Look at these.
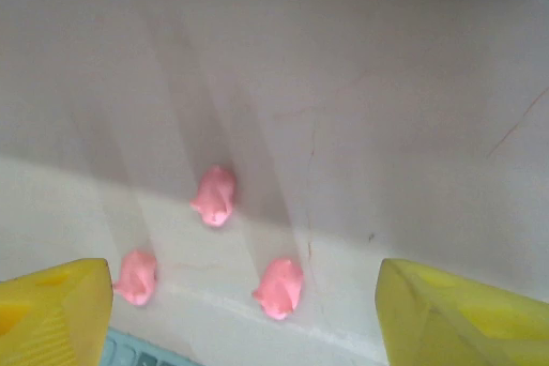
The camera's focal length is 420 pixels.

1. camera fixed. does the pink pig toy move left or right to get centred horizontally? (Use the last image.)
Right
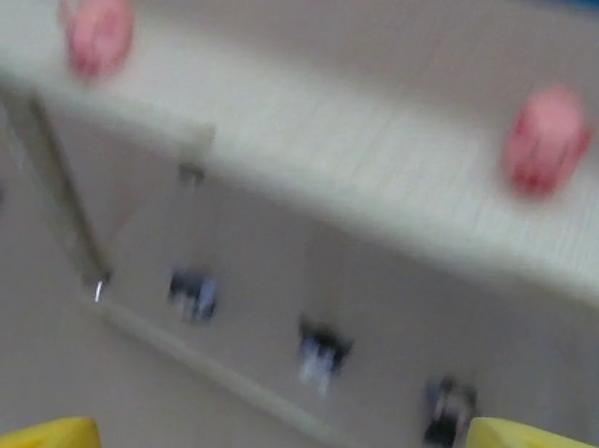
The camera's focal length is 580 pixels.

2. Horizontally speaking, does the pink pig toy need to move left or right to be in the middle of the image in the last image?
Left
